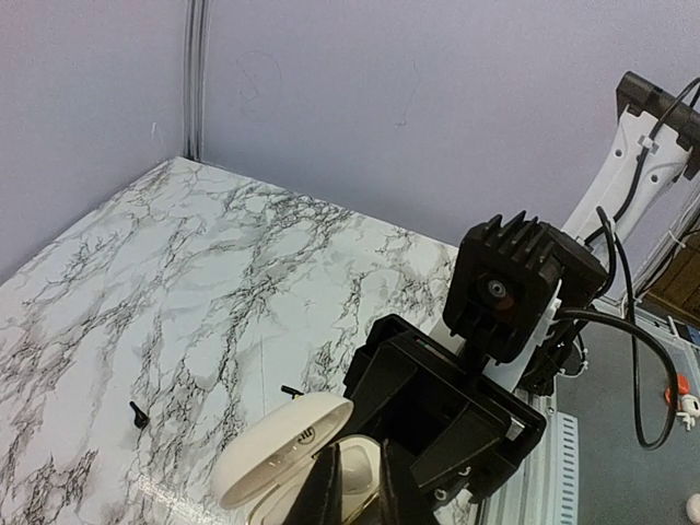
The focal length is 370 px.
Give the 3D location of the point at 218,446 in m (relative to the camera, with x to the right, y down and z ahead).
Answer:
(-0.141, 0.179, 0.328)

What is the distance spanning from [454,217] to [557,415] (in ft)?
1.34

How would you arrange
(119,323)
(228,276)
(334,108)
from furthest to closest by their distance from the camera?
1. (334,108)
2. (228,276)
3. (119,323)

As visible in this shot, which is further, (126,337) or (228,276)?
(228,276)

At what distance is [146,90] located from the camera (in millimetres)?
566

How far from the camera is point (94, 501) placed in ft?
0.81

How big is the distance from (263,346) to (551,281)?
38.1 centimetres

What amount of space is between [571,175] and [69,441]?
81.6 cm

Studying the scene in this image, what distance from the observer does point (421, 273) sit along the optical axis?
0.59 meters

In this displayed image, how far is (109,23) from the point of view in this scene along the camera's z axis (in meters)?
0.41

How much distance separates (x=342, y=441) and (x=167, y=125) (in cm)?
77.4

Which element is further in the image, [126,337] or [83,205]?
[83,205]

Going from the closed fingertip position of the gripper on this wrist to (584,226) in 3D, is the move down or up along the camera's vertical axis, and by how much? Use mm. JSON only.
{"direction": "up", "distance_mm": 85}

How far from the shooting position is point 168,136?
0.69 meters

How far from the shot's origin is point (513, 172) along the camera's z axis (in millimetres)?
601

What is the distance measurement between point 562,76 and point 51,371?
829mm

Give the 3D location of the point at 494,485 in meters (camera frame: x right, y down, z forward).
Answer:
(0.067, 0.103, 0.149)

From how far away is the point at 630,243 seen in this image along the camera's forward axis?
58.2cm

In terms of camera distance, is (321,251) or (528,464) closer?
(528,464)

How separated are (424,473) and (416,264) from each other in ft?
1.64

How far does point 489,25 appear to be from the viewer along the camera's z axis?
1.530 feet

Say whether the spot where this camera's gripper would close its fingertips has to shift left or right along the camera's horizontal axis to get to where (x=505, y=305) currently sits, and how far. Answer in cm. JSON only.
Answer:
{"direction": "right", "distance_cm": 5.1}

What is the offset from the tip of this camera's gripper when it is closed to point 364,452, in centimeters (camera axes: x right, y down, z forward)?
(0.2, 0.4, 1.3)

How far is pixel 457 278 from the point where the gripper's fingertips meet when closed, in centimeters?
7.2

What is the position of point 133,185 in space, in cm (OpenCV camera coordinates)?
(-43.5, -16.5, 62.0)

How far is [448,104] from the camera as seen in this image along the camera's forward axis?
569 mm

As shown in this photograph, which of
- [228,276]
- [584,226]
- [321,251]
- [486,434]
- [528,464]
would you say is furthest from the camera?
[321,251]
